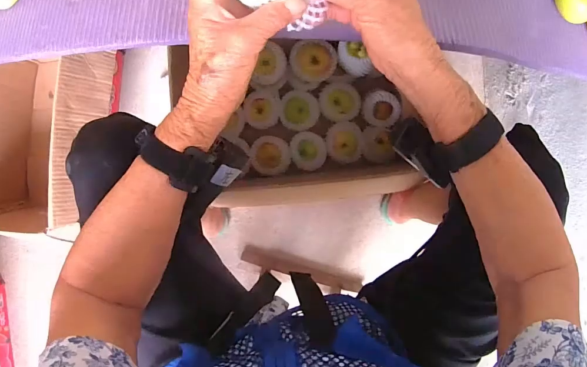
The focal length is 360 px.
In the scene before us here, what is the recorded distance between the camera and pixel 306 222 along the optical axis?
75.8 cm

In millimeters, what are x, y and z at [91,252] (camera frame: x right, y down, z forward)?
(-163, 60, 259)

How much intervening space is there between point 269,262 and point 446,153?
537 millimetres

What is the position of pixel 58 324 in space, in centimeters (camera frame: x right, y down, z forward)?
(-19.7, 12.7, 24.6)

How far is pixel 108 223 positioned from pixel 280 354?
0.178 meters

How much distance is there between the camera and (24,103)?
695 millimetres

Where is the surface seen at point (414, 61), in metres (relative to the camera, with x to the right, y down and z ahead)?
(0.087, -0.084, 0.236)

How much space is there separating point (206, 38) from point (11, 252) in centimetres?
93.1

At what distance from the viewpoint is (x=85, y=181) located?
0.297 m

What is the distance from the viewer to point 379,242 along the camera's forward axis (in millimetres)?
768

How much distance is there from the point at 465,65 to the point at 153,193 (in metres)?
0.776

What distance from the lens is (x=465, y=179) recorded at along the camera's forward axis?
0.895 ft

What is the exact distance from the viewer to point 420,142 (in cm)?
29.3

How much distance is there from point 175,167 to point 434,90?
8.01 inches

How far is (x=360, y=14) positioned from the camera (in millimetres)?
236

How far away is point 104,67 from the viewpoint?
587mm

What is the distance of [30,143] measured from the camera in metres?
0.748

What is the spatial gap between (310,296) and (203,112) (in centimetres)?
27.6
